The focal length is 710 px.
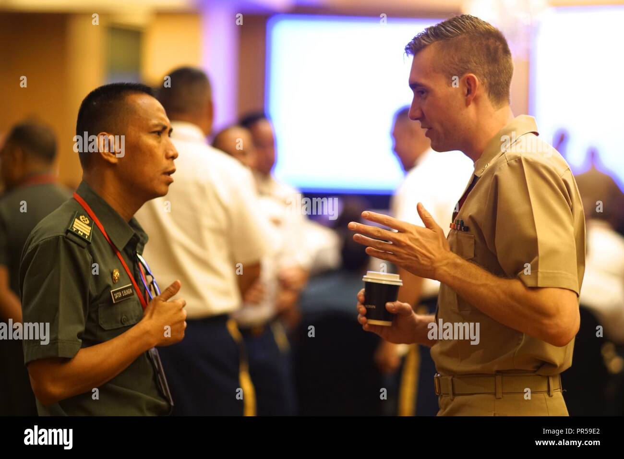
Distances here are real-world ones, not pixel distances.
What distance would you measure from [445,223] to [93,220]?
1.80m

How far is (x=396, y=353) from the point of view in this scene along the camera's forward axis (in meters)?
3.66

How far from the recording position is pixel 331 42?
7078 millimetres

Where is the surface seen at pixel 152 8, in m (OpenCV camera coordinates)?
(-1.70, -2.36, 7.57)

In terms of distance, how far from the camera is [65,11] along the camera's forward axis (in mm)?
7730

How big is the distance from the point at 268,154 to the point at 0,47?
501 cm

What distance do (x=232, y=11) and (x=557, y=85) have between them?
10.8ft

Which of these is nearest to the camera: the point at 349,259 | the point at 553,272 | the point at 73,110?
the point at 553,272

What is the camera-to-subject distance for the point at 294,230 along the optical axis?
413cm

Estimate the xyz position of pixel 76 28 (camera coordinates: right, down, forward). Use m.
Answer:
(-2.58, -2.20, 7.77)

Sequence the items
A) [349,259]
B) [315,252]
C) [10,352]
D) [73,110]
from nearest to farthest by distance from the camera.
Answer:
1. [10,352]
2. [349,259]
3. [315,252]
4. [73,110]

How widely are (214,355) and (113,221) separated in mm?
1146

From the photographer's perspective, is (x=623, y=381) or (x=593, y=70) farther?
(x=593, y=70)

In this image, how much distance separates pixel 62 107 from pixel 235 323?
5.44 metres

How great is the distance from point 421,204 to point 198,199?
1321mm

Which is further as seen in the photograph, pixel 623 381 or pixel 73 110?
pixel 73 110

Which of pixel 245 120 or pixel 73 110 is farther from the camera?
pixel 73 110

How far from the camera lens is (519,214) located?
5.02 feet

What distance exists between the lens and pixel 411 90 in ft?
6.01

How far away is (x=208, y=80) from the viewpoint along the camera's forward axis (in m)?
2.88

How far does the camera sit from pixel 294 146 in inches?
280

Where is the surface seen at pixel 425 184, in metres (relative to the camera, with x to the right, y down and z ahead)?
(0.51, -0.20, 3.19)

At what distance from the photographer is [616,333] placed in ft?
12.7
